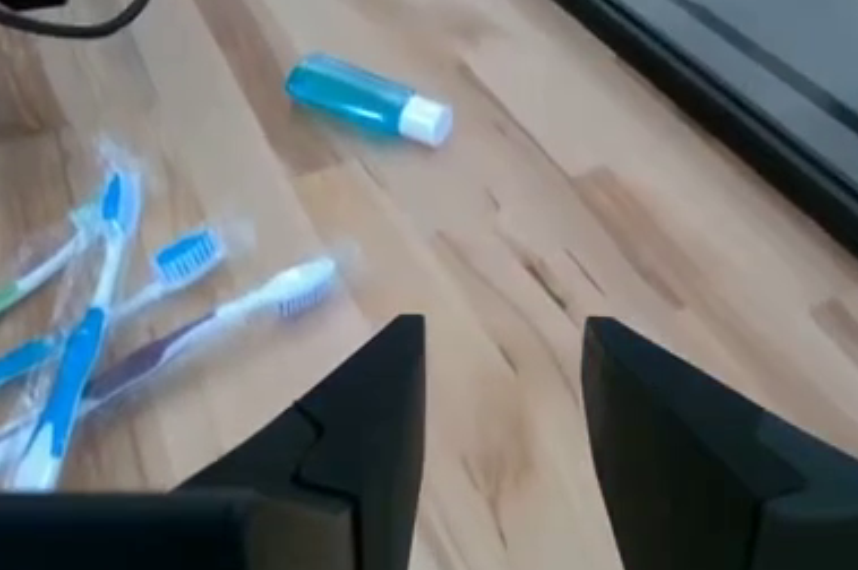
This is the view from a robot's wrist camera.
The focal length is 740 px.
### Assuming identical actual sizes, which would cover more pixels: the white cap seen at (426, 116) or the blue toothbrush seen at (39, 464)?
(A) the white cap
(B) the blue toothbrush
B

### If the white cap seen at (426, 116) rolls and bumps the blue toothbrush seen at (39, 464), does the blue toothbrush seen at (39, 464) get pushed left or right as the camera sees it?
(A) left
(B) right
A

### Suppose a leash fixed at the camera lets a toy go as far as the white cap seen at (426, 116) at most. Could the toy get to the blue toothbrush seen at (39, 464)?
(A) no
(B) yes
B

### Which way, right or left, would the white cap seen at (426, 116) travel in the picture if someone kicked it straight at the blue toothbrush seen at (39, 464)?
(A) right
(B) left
B

